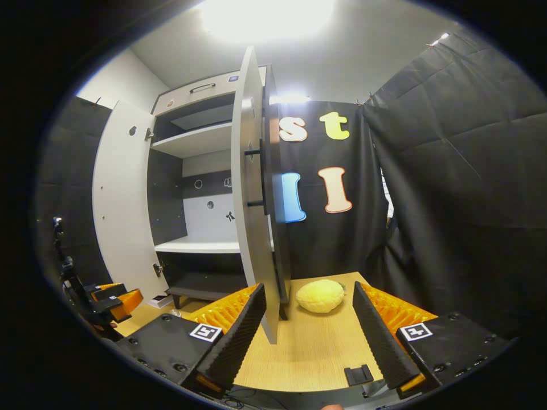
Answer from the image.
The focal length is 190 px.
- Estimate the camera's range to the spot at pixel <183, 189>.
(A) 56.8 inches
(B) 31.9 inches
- (B)
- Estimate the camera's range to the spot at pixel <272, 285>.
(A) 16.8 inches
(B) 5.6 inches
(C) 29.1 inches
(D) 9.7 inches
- (A)
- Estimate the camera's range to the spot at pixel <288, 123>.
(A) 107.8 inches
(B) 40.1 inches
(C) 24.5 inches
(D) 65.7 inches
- (B)
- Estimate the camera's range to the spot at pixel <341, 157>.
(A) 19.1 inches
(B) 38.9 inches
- (B)
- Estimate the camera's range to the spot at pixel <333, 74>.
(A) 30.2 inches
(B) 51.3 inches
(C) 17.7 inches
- (B)
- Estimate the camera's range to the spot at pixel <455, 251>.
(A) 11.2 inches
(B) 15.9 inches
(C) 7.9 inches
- (B)
